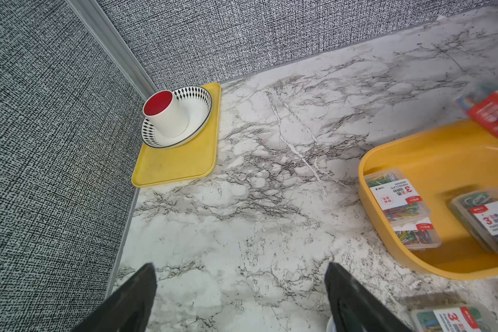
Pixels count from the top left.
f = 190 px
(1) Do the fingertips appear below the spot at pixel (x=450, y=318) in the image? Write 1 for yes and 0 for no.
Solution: 0
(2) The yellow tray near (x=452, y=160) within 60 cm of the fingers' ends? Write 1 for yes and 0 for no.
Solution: 1
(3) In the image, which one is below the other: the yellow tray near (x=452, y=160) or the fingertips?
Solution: the fingertips
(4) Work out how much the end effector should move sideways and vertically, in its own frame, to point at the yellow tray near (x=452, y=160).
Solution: 33.0 cm to the right and 4.1 cm down
